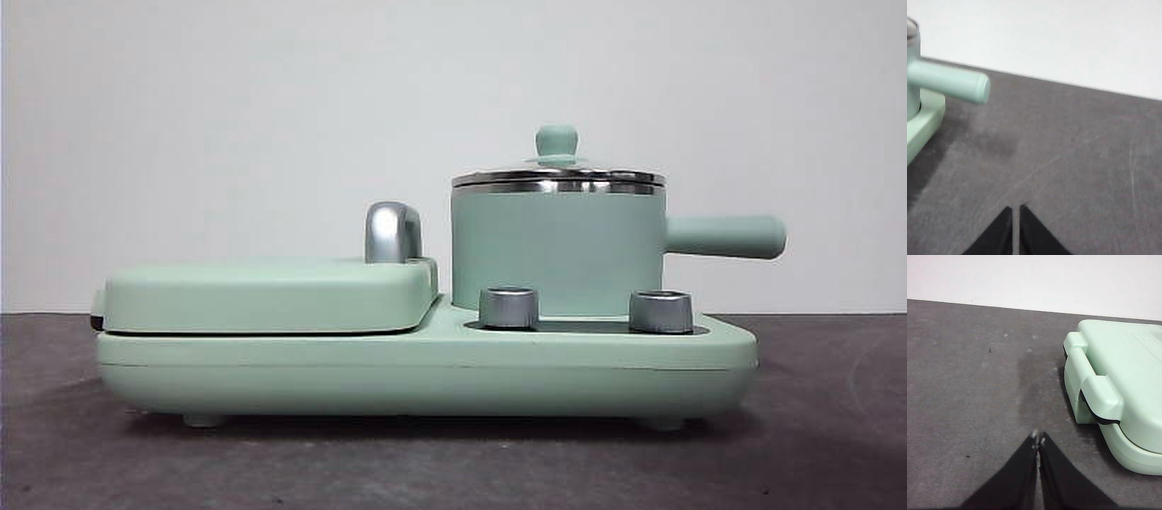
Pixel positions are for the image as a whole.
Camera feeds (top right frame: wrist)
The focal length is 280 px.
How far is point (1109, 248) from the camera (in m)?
0.277
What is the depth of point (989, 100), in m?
0.544
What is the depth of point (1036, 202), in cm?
31.7
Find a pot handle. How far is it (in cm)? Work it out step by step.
Position in the image: (950, 79)
Edge pixels: (945, 94), (951, 66)
Size in pixels = √((951 − 945)² + (94 − 66)²) = 29 px
Real size ≈ 3.0 cm
Depth = focal length × real size / size in pixels = 280 × 3.0 / 29 = 29.0 cm
